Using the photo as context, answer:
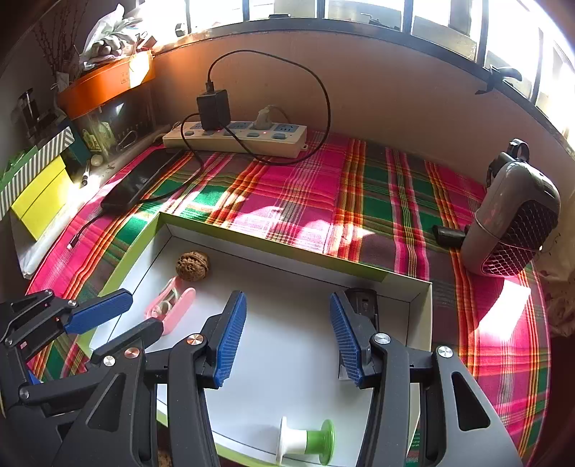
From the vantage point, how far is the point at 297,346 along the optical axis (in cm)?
14.5

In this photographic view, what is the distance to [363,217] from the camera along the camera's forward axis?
0.225m

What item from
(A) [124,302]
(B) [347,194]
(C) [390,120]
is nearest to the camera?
(A) [124,302]

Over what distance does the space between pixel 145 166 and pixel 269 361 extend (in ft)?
1.088

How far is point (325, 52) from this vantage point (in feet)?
0.847

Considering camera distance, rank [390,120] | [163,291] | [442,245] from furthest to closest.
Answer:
1. [390,120]
2. [442,245]
3. [163,291]

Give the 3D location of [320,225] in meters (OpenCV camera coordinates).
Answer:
(0.034, -0.016, 0.219)

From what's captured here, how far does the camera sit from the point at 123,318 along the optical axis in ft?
0.488

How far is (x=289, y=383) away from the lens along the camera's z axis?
0.128 m

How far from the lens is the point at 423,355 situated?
0.067 m

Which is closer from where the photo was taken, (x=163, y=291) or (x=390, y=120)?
(x=163, y=291)

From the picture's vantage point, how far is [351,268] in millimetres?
151

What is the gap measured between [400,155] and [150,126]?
0.552 m

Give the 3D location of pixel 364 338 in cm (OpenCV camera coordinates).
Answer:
(3.0, 3.8, 7.6)

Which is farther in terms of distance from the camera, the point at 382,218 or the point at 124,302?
the point at 382,218

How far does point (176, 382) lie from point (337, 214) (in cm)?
21.1

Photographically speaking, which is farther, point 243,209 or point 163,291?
point 243,209

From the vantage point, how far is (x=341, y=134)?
36.2 cm

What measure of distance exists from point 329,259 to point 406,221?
137 mm

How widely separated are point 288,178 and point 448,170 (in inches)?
11.95

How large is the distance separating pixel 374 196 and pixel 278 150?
146 mm

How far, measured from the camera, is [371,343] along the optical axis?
0.242 ft

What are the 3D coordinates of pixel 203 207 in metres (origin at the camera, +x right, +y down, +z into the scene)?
(-0.092, -0.038, 0.235)
